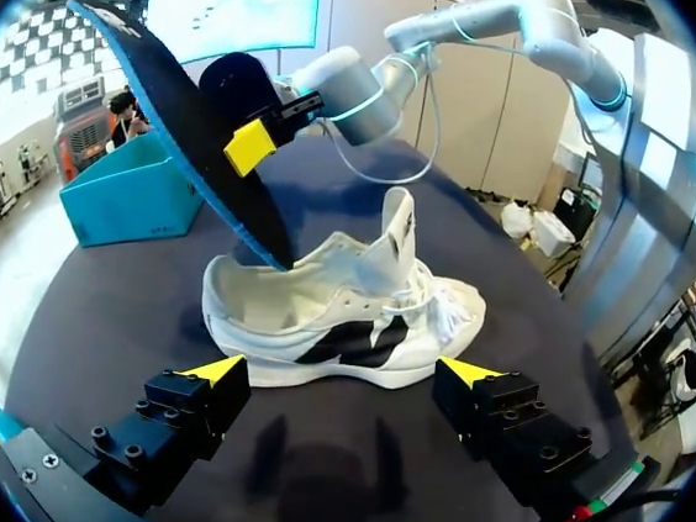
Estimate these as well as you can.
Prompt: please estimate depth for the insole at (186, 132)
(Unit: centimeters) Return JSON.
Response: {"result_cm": 8.6}

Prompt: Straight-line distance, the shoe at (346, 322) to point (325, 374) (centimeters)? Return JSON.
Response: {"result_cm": 7.8}

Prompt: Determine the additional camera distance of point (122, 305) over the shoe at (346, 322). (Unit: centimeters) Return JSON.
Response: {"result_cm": 7.6}

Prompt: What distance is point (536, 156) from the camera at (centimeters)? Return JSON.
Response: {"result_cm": 206.1}

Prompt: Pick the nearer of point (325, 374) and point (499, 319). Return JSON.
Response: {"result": "point (325, 374)"}

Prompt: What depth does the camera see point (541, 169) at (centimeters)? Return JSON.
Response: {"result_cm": 215.4}

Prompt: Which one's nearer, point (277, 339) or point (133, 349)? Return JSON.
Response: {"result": "point (277, 339)"}

